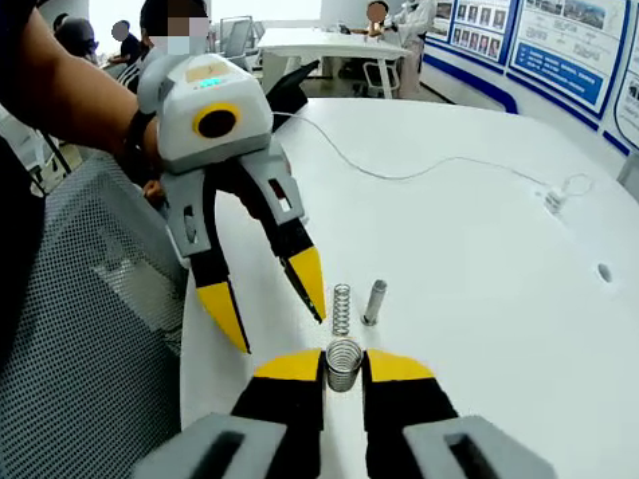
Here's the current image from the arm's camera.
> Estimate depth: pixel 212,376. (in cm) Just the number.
21.8
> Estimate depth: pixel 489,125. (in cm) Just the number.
66.9
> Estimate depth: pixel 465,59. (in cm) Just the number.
259.9
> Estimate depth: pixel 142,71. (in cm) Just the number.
12.6
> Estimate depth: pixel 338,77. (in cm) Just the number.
248.1
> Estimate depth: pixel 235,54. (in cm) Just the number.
231.6
